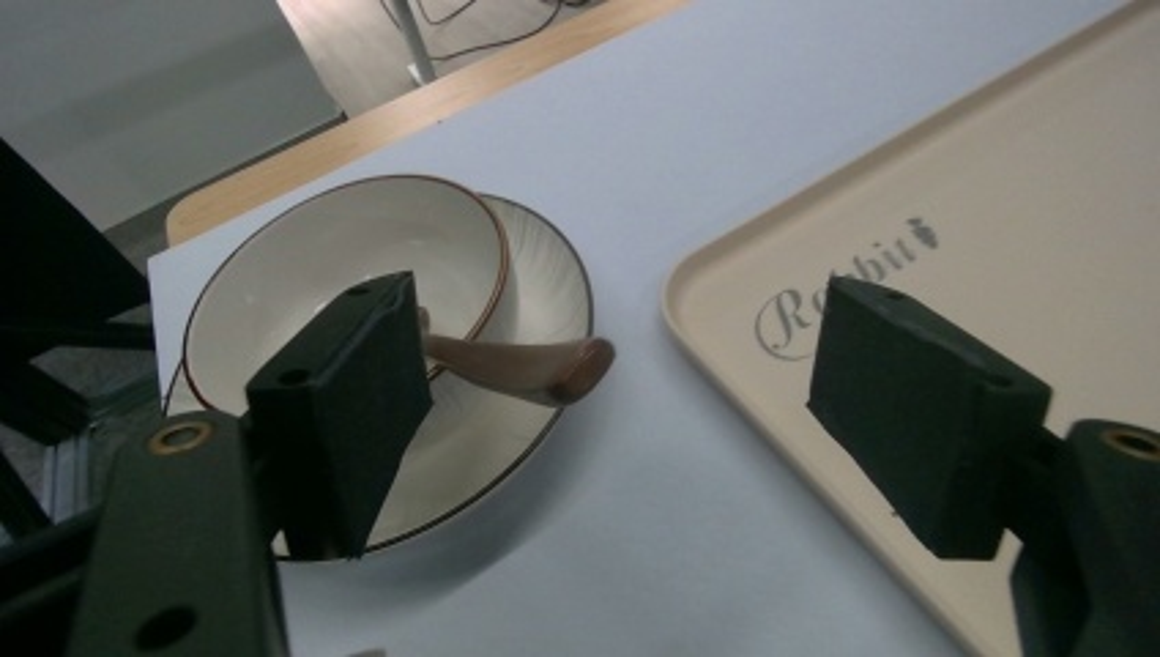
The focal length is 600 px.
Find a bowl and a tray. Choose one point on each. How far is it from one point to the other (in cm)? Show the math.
Bowl: pixel (389, 225), depth: about 24.6 cm
Tray: pixel (991, 212), depth: about 26.7 cm
Offset across the image: about 26.5 cm
Depth offset = 26.7 - 24.6 = 2.1 cm
Distance = sqrt(offset across the image^2 + depth offset^2) = sqrt(26.5^2 + 2.1^2) = 26.6 cm
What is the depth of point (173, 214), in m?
0.438
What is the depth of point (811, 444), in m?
0.215
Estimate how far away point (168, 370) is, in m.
0.299
